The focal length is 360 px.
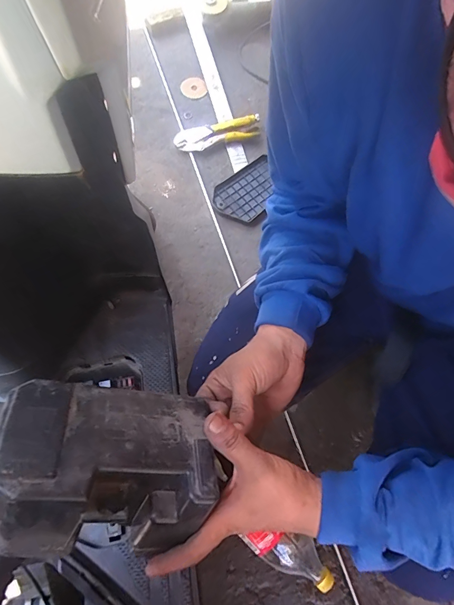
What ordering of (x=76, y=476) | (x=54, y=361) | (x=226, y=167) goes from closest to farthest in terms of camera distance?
(x=76, y=476), (x=54, y=361), (x=226, y=167)

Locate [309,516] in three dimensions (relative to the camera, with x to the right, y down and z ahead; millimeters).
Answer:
(63, 165, 280)

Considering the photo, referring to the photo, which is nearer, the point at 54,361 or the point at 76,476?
the point at 76,476

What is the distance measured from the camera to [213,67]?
3.026ft

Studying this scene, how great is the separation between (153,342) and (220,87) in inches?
29.85

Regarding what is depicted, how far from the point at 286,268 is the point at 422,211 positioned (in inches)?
6.15

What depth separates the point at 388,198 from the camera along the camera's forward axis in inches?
10.55

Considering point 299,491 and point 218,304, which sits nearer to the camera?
point 299,491

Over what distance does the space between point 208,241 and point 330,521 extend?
641 mm

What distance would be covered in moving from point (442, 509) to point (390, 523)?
39 mm

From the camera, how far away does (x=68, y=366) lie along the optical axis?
1.547 ft

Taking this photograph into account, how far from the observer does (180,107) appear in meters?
0.926

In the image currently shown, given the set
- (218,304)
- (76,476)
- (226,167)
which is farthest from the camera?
(226,167)

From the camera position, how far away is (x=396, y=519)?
0.268 meters

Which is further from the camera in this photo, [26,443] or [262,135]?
[262,135]

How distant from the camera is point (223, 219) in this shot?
836 millimetres

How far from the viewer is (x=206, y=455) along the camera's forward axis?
0.295m

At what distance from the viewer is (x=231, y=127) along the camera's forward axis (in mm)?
877

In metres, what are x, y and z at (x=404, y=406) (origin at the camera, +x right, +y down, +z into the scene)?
(0.206, 0.120, 0.423)

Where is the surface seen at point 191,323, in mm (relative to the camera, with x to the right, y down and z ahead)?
(-76, 46, 776)

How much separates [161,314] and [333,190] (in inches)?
10.77

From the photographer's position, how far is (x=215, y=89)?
934 millimetres

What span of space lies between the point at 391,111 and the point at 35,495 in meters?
0.324
